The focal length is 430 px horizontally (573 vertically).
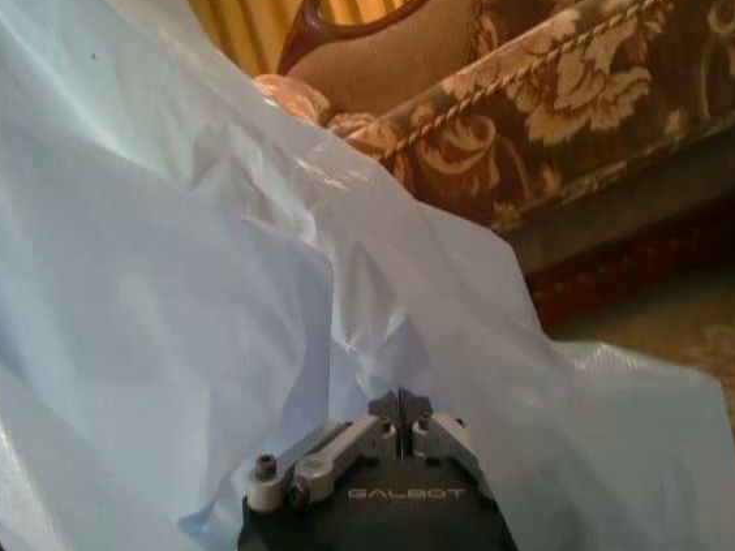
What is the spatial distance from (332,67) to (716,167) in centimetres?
126.5

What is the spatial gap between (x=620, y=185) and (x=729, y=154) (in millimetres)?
160

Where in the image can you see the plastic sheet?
(211, 275)

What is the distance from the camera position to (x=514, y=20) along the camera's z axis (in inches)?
46.37

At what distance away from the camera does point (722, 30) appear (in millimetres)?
604

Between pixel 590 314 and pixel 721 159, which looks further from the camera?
pixel 590 314

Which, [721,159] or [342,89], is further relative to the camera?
[342,89]

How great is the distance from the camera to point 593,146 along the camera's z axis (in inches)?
26.12

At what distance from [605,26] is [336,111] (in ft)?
3.475

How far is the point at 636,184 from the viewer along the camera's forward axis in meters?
0.727

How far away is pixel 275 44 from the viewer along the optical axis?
2.317 metres

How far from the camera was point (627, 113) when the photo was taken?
0.645m

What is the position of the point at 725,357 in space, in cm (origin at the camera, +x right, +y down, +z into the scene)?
(57.4, 9.9, 66.9)

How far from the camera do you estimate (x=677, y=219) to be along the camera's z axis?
0.740 m

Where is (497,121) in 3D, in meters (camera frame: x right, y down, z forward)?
(0.217, -0.193, 0.701)

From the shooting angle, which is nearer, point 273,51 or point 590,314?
point 590,314

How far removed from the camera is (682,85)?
622 millimetres
